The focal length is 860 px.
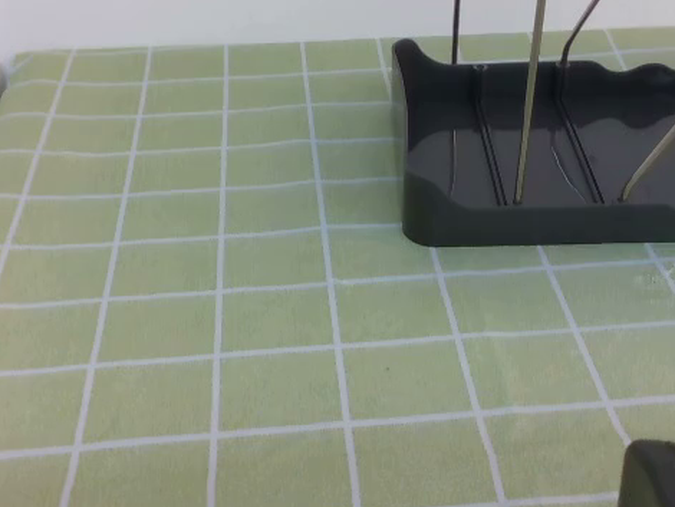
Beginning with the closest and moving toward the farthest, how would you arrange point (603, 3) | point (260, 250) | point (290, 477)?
point (290, 477)
point (260, 250)
point (603, 3)

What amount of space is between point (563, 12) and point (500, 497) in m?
0.406

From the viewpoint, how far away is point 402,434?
0.332m

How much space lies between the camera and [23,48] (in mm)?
627

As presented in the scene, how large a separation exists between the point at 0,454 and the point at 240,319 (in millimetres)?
112

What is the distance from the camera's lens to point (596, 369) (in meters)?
0.356

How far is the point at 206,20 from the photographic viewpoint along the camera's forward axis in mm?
614

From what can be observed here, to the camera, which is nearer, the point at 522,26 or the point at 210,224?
the point at 210,224

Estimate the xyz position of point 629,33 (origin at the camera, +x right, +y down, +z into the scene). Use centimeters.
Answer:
(20.3, -15.3, 61.1)

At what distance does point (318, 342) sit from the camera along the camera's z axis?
37.5cm

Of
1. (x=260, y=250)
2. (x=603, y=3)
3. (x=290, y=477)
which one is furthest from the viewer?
(x=603, y=3)

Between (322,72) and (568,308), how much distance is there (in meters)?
0.273

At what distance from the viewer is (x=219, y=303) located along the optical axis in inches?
15.71

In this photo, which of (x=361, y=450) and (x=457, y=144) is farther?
(x=457, y=144)

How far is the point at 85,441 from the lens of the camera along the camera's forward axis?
33.6cm

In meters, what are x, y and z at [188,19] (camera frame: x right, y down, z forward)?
(-0.103, -0.163, 0.614)

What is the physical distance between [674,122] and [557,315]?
19.8 cm

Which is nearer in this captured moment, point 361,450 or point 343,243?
point 361,450

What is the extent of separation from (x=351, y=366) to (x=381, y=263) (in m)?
0.072

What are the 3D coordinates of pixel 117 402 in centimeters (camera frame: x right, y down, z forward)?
(-8.9, 6.1, 35.2)

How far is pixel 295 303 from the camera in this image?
397 millimetres

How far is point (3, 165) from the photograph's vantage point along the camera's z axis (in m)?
0.503

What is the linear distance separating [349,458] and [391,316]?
82 millimetres
